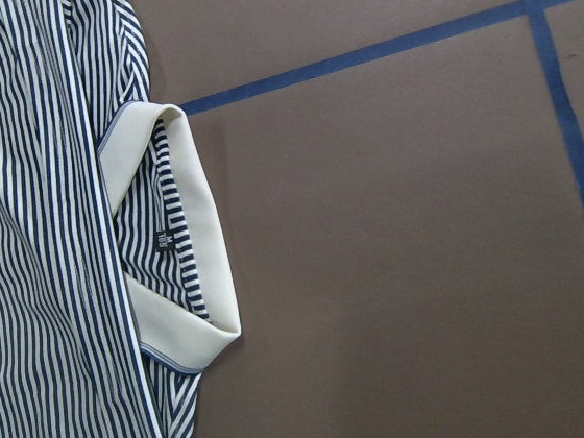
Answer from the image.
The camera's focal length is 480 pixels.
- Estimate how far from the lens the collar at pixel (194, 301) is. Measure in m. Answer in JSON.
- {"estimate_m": 0.314}
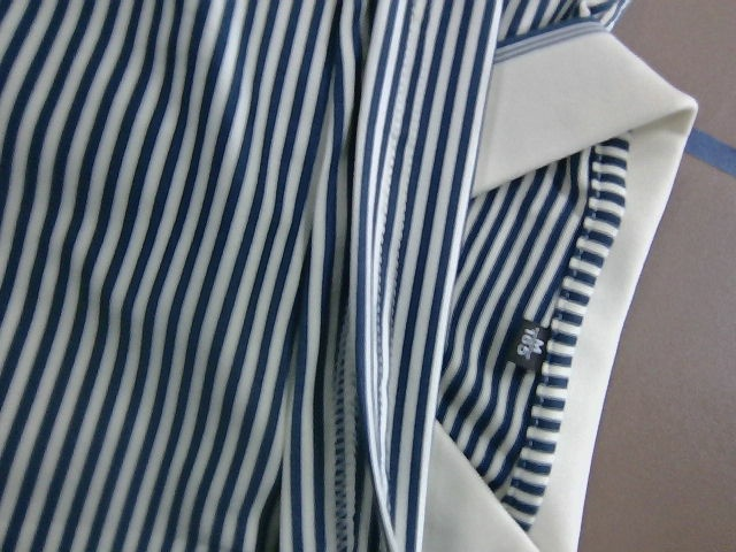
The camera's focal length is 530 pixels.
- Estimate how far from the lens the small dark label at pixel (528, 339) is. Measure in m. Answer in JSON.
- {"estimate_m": 0.163}
